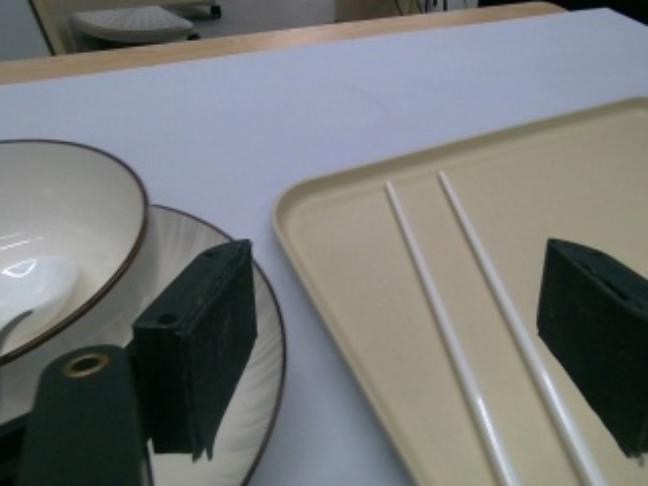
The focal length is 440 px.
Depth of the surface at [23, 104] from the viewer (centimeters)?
Roughly 34.1 centimeters from the viewpoint.
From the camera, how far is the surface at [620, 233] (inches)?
The depth is 10.4 inches.
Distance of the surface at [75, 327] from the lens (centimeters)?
The surface at [75, 327] sits about 13.0 centimeters away.
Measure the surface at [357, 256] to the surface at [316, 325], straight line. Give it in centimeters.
It comes to 4.8 centimeters.
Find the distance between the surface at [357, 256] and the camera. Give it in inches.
9.5 inches from the camera.
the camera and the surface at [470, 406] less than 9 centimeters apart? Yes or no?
No.
